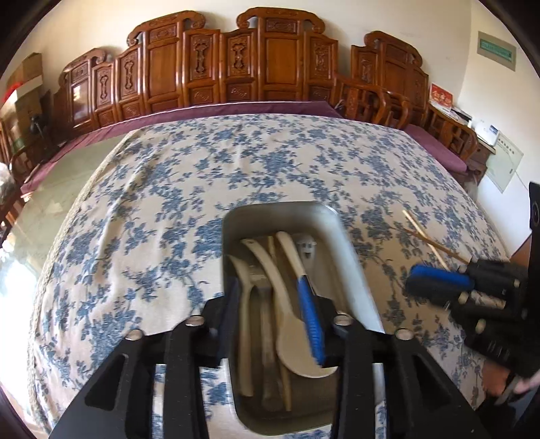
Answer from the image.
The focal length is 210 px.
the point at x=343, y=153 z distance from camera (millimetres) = 420
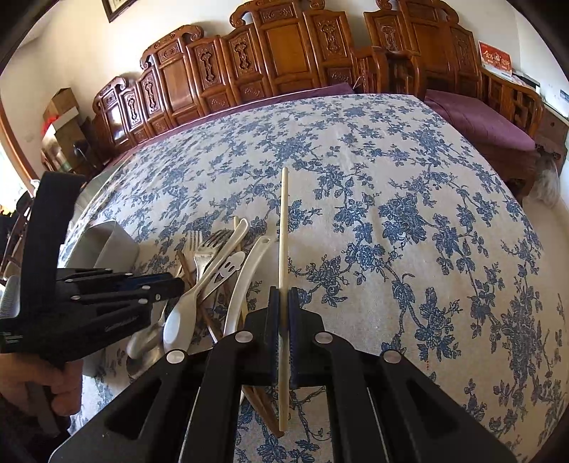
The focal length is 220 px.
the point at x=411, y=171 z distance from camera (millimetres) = 231
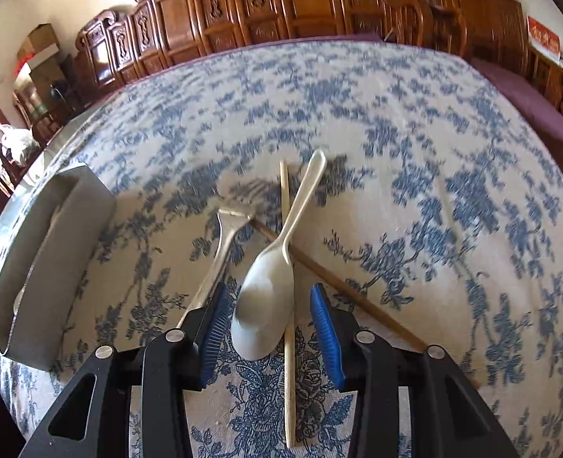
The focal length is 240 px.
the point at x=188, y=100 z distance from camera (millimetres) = 331
